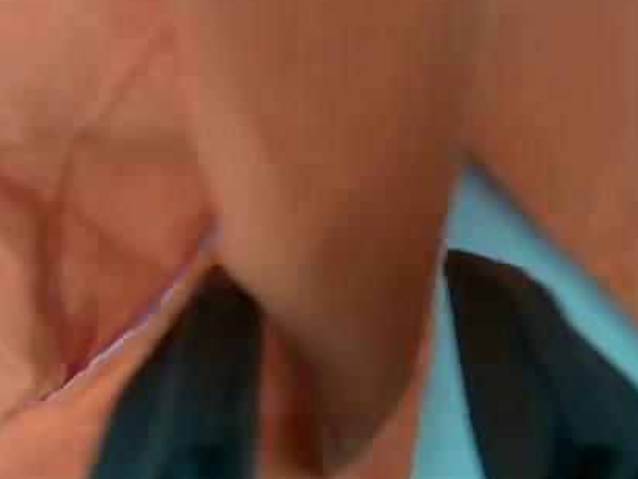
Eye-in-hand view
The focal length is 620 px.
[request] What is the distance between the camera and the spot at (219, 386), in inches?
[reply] 2.7 in.
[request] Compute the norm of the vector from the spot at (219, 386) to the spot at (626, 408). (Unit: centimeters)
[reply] 4.5 cm.
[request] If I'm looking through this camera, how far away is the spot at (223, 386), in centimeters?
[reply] 6.9 cm.
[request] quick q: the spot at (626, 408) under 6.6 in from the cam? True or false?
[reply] True.
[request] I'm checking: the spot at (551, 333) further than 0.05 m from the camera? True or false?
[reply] True.
